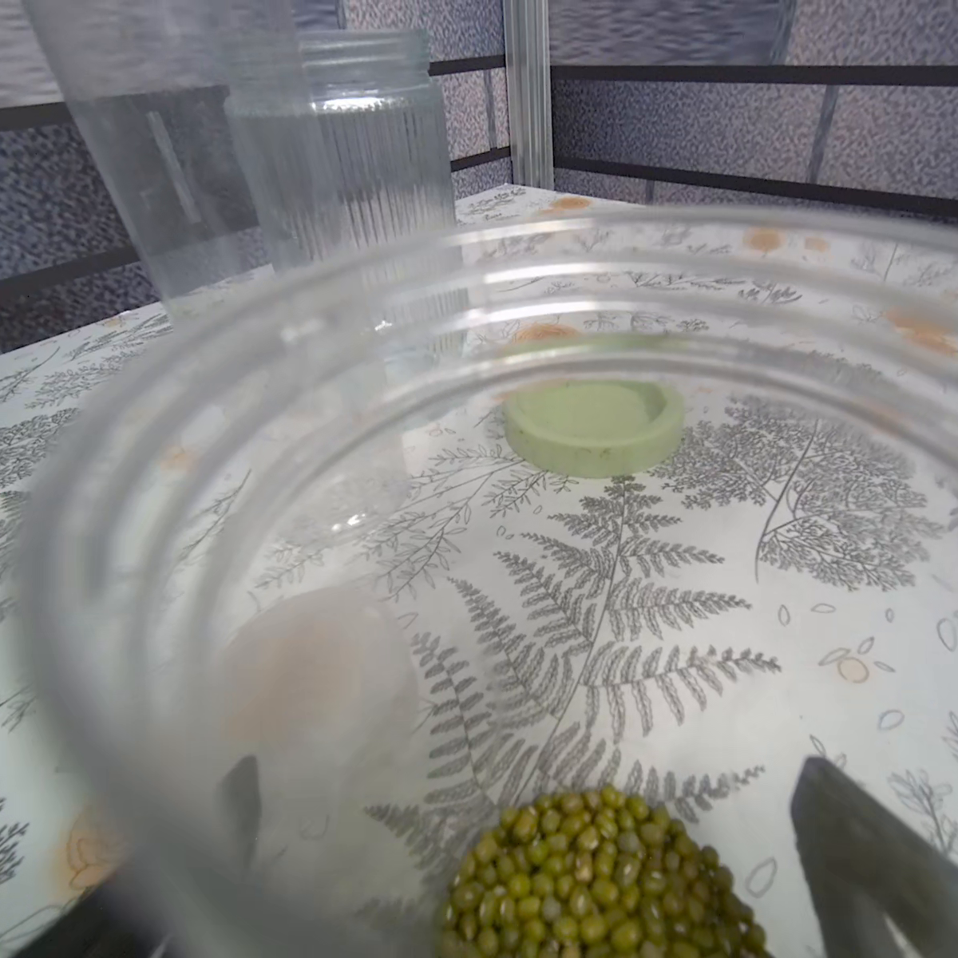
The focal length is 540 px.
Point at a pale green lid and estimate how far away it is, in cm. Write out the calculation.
Position in the image: (590, 427)
Edge pixels: (505, 428), (682, 428)
Span in pixels = 682 - 505 = 177 px
True span ~ 7.4 cm
Distance from the camera = focal length * true span / span in pixels = 540 * 7.4 / 177 = 22.6 cm
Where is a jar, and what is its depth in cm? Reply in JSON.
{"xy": [893, 583], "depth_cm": 17.1}
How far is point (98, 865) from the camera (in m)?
0.12
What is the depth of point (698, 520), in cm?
19.6
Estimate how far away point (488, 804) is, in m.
0.13
